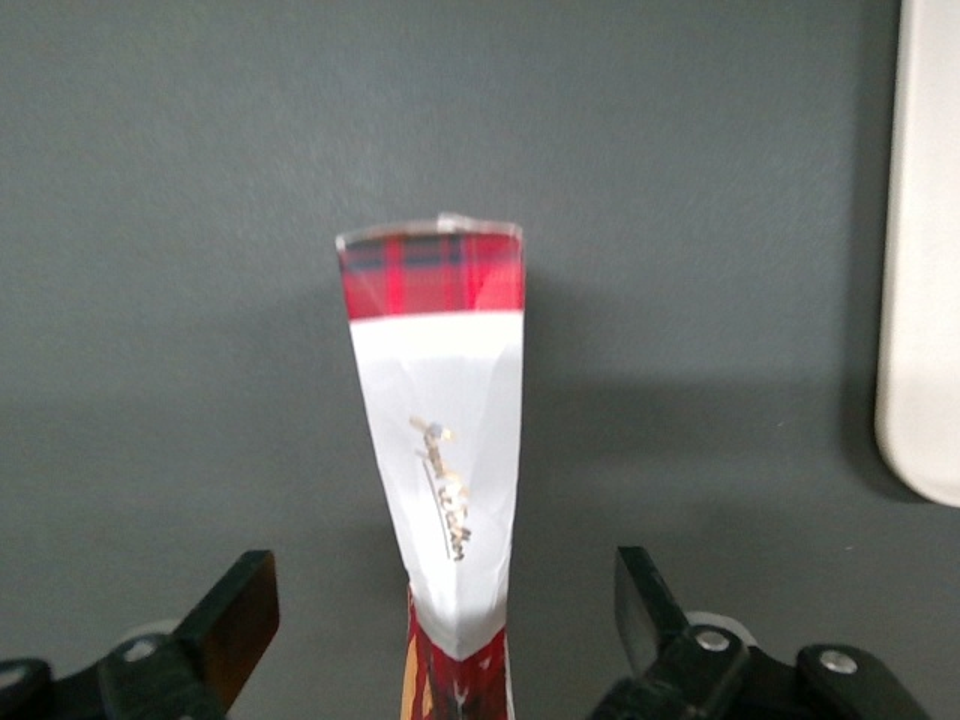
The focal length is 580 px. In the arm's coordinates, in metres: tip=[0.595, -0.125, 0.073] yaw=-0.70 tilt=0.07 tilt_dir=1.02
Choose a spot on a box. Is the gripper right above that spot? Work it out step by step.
Box: pixel (440, 435)
Spot straight below the gripper: (441, 554)
Error right in the image ≈ 0.005 m
Error up in the image ≈ 0.042 m
Image right, in the arm's axes = (cos(yaw), sin(yaw)) = (cos(-0.70), sin(-0.70)) = (0.765, -0.644)
Image up, in the arm's axes = (-sin(yaw), cos(yaw)) = (0.644, 0.765)
Move = error right × image right + error up × image up = 0.005 × (0.765, -0.644) + 0.042 × (0.644, 0.765) = (0.031, 0.029) m
Goal = tip + move = (0.595, -0.125) + (0.031, 0.029) = (0.626, -0.096) m
Distance to move = √(0.031² + 0.029²) = 0.042 m
Lined up (within 0.02 m)? 0.042 ≥ 0.02, so no
